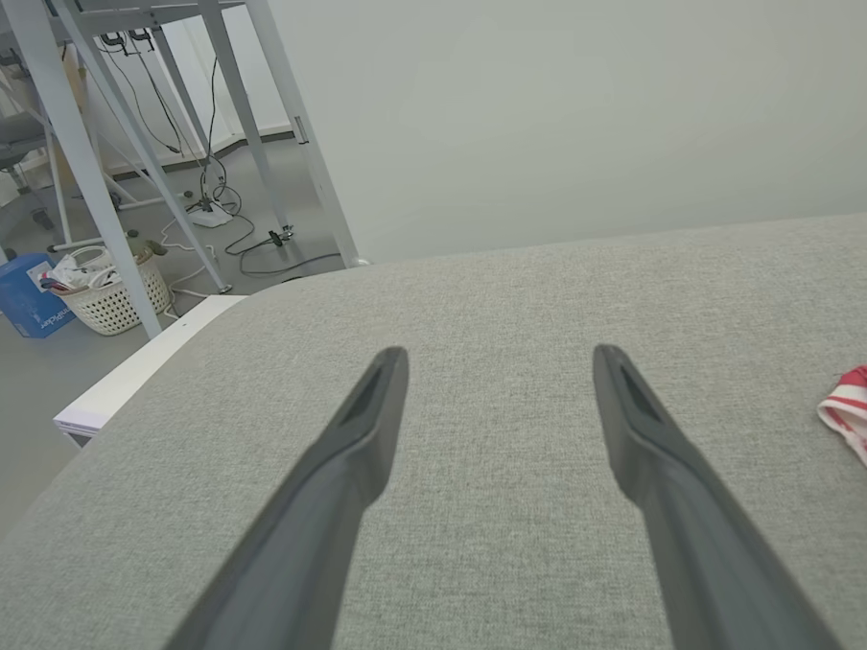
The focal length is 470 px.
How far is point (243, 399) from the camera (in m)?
0.31
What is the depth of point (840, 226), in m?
0.36
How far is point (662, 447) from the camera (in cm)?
7.8
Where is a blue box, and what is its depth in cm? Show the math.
Pixel: (26, 297)
Opposite edges: (8, 261), (50, 334)
Size in the image = sqrt((50 - 8)^2 + (334 - 261)^2) = 84 px
Real size: about 23.0 cm
Depth = focal length * real size / size in the image = 470 * 23.0 / 84 = 128.7 cm
